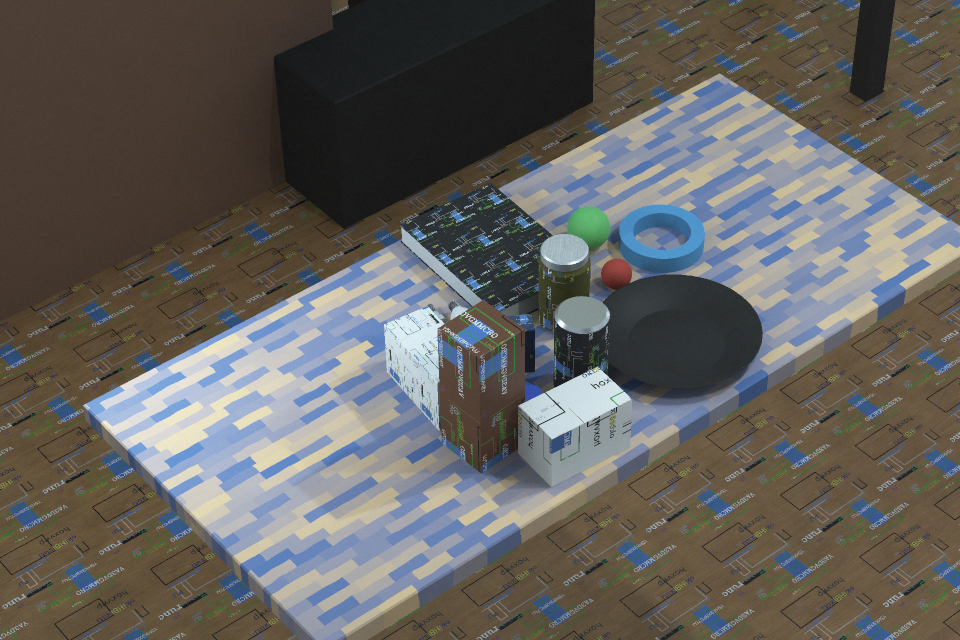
- How far off is the ball located at x=616, y=273 from whoever took this picture?
Options: 5.54 metres | 2.73 metres
- 2.73 metres
- In the actual world, the box located at x=481, y=384 is how far from the ball located at x=616, y=273?
Options: 0.38 metres | 0.71 metres | 0.20 metres | 1.35 metres
- 0.38 metres
- What is the Euclidean distance between the surface at x=636, y=351 and the surface at x=865, y=556?
Options: 2.27 metres | 0.30 metres | 0.59 metres | 1.15 metres
- 1.15 metres
